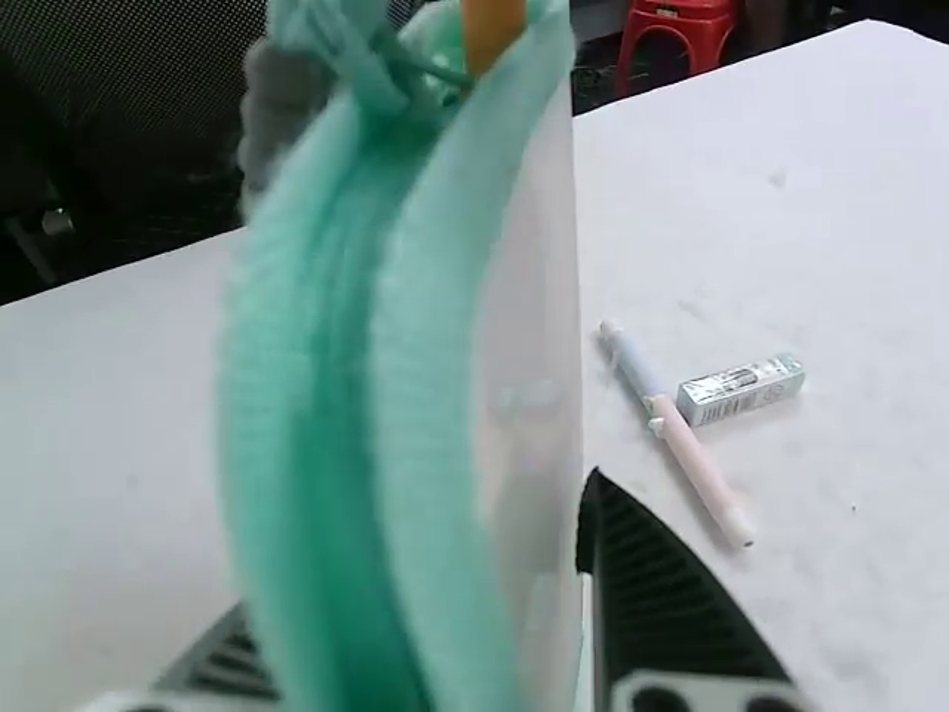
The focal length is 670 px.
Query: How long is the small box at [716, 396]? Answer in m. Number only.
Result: 0.061
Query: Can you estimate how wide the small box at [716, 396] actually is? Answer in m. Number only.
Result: 0.020
